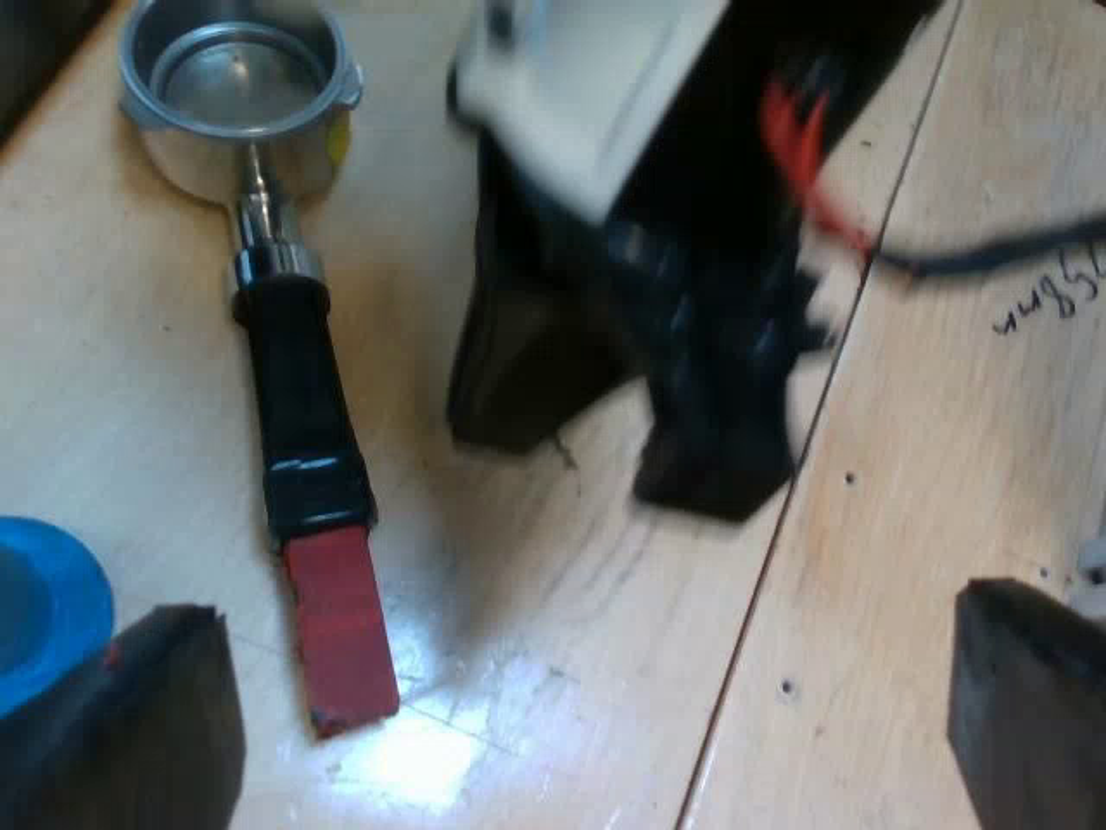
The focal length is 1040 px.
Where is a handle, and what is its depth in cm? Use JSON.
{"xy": [317, 476], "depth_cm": 25.9}
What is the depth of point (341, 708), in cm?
24.3
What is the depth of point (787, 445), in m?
0.16
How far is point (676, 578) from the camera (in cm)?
30.3
